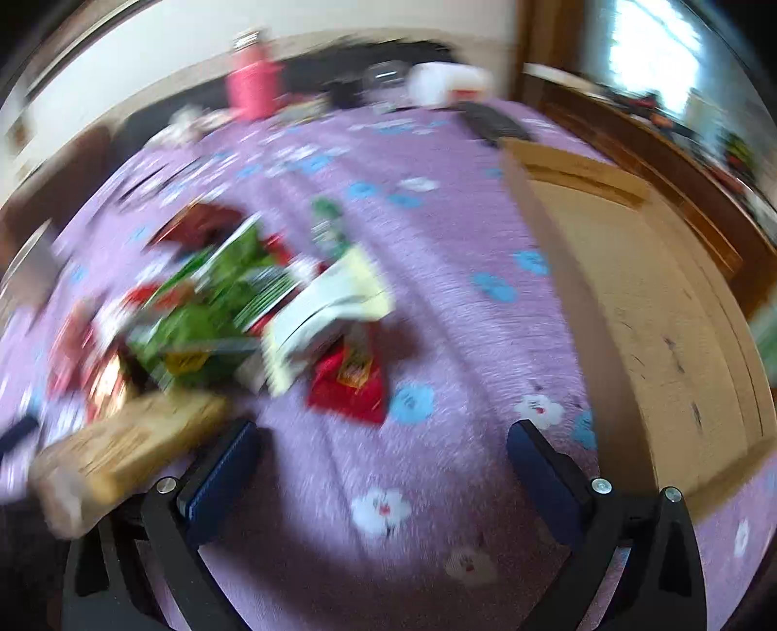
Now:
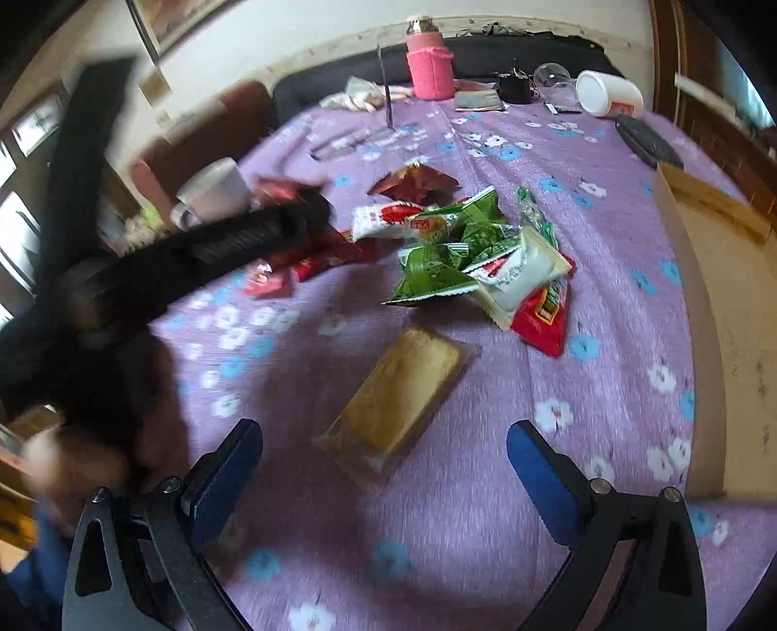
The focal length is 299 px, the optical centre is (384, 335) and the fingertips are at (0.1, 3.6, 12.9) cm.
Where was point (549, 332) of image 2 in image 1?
[360, 398]
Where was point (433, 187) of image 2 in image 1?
[214, 224]
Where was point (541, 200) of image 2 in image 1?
[344, 212]
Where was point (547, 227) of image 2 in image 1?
[344, 246]
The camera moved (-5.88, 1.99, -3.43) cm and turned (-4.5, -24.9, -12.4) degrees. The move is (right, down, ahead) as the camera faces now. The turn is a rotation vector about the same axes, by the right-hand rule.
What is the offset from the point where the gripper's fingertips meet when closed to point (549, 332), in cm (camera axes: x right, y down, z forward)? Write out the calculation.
In image 1: (360, 398)
Lens distortion: too large to triangulate
Estimated depth ~ 14.2 cm
Right of the camera ~ 8.8 cm
Down from the camera ~ -0.1 cm
Offset = (right, down, depth) - fingertips = (8.8, -0.1, 14.2) - (0.1, 3.6, 12.9) = (8.7, -3.7, 1.3) cm
Between the fingers? no
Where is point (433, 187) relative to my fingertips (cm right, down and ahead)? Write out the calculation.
In image 1: (214, 224)
Lens distortion: too large to triangulate
Estimated depth ~ 22.2 cm
Right of the camera ~ 4.0 cm
Down from the camera ~ -12.2 cm
Offset = (right, down, depth) - fingertips = (4.0, -12.2, 22.2) - (0.1, 3.6, 12.9) = (3.9, -15.8, 9.3) cm
Between the fingers? no
